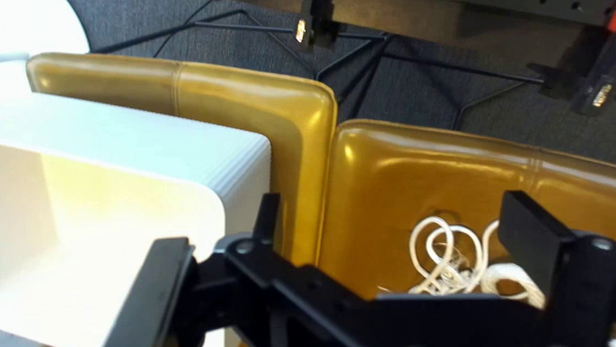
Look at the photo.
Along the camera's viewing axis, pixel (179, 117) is 19 in out.
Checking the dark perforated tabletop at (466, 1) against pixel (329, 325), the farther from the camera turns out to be the dark perforated tabletop at (466, 1).
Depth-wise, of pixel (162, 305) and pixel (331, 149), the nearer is pixel (162, 305).
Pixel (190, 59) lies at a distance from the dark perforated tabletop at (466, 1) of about 45 in.
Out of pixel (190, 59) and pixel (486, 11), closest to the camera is pixel (486, 11).
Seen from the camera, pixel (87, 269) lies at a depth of 25 in.
